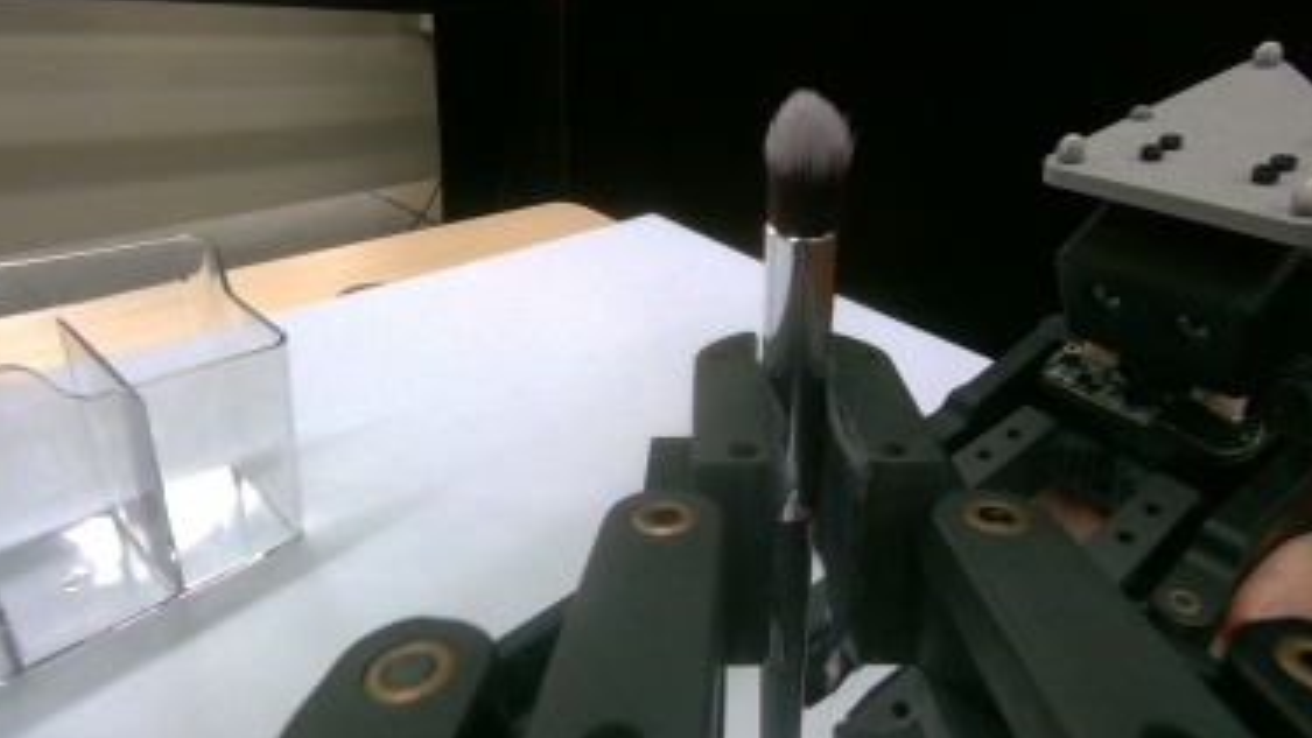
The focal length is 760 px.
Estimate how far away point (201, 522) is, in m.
0.243
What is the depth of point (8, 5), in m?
1.074
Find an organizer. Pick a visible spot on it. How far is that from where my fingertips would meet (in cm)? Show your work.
Where the fingertips would meet: pixel (779, 399), depth ≈ 11.4 cm
Organizer: pixel (134, 438), depth ≈ 21.4 cm
Ahead = object depth − fingertip depth = 21.4 − 11.4 = 10.0 cm
Right of the fingertips ≈ -17.5 cm
Down from the fingertips ≈ 1.8 cm
Straight-line distance = √(ahead² + right² + down²) = √(10.0² + (-17.5)² + 1.8²) = 20.2 cm
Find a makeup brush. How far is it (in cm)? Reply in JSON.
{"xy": [799, 323], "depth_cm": 8.9}
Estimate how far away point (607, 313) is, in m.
0.483
